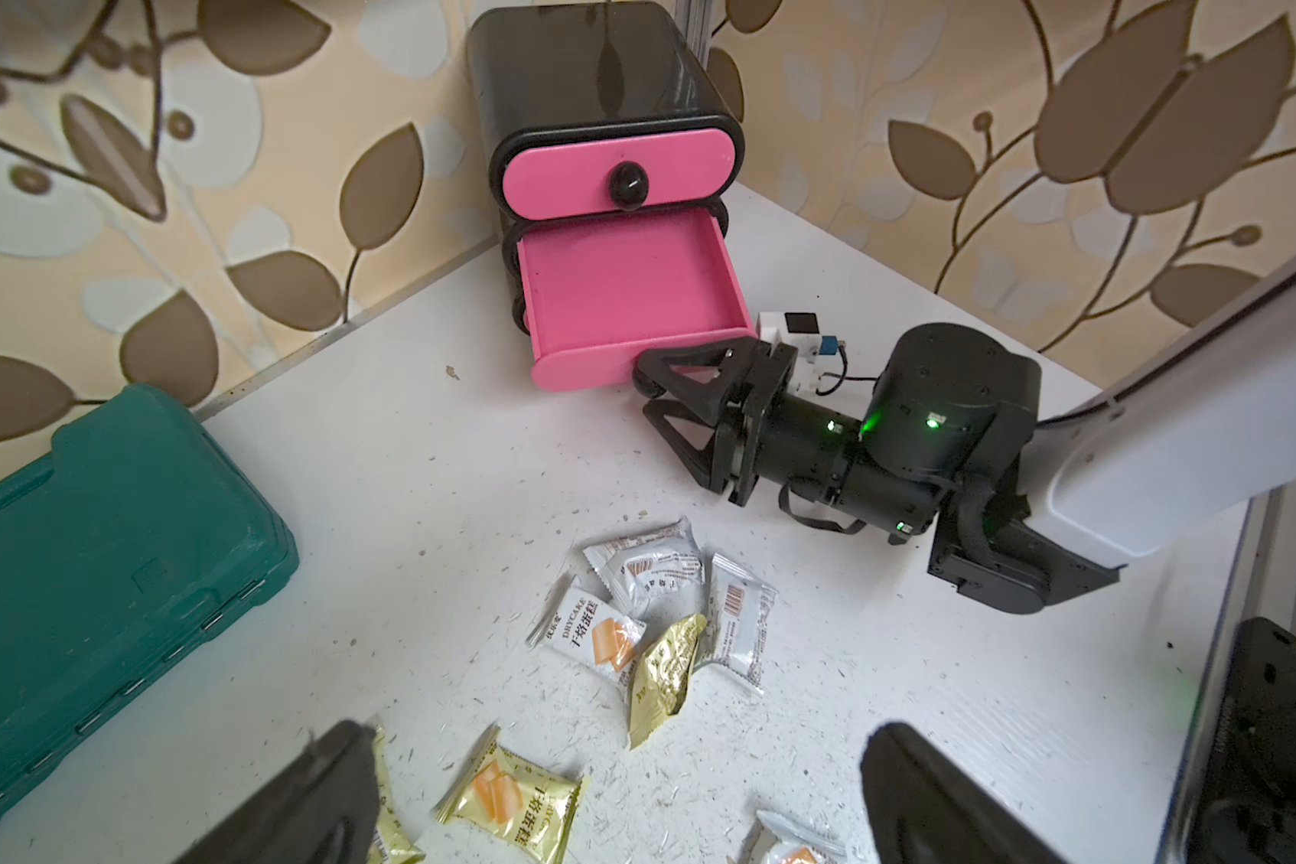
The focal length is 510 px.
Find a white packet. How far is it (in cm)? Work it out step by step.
Position in the image: (741, 598)
Edge pixels: (708, 619), (765, 628)
Span in the image = √((765 - 708)² + (628 - 619)²) = 58 px
Real span ≈ 4.1 cm
Depth = focal length × real span / span in the image = 510 × 4.1 / 58 = 36.1 cm
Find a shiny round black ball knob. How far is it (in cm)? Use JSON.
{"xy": [629, 177], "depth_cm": 37.8}
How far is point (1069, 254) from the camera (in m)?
0.526
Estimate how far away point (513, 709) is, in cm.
33.8
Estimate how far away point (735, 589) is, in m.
0.368
